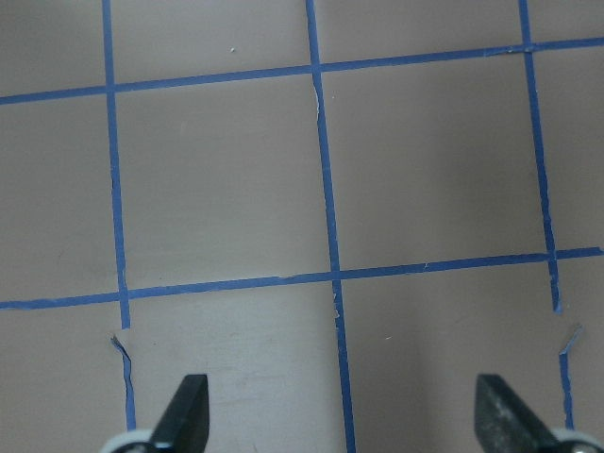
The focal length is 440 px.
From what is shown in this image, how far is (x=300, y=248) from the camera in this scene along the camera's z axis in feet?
1.617

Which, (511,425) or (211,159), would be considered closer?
(511,425)

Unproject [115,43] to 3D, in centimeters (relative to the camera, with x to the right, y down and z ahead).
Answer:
(-22.0, -21.5, 50.9)

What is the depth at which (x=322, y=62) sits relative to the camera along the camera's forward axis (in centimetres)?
50.4

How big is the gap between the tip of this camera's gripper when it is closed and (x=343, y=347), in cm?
33.6

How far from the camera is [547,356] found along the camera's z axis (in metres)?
0.481

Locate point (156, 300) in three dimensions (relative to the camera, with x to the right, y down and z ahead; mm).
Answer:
(-167, 82, 493)

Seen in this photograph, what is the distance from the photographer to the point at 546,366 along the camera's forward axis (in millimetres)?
481

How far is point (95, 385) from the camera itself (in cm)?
48.9

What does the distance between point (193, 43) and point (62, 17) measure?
0.522 ft

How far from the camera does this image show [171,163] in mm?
501

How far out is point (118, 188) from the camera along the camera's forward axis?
0.500 metres

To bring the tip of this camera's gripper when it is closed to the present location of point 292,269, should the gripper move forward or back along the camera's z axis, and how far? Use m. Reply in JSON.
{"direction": "forward", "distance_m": 0.332}

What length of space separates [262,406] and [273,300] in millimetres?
117

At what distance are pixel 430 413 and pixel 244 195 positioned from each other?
318 millimetres

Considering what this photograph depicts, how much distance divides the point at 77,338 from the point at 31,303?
6.7cm

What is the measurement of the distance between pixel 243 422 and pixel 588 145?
19.51 inches

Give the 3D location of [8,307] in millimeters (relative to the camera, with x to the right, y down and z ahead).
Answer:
(-337, 90, 495)

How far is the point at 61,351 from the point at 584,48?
0.686 meters

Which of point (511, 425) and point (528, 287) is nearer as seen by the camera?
point (511, 425)

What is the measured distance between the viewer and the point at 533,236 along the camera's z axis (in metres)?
0.488

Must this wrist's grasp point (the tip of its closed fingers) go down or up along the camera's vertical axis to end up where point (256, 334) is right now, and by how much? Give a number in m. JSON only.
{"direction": "down", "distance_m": 0.061}

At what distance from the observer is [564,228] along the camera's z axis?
19.20 inches

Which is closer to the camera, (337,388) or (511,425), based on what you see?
(511,425)

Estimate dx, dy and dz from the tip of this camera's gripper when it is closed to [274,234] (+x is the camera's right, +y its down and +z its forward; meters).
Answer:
(-0.047, -0.050, 0.334)
